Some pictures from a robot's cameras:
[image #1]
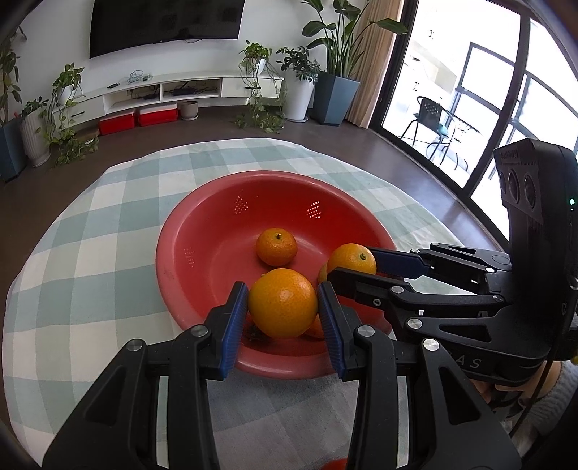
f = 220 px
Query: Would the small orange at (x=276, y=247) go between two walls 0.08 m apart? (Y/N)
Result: Y.
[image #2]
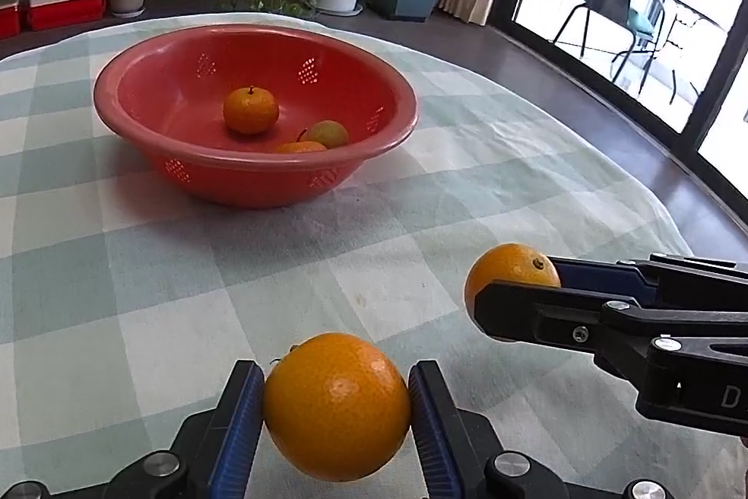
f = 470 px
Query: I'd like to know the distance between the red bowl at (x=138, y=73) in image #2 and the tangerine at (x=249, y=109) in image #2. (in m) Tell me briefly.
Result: The distance is about 0.080 m.
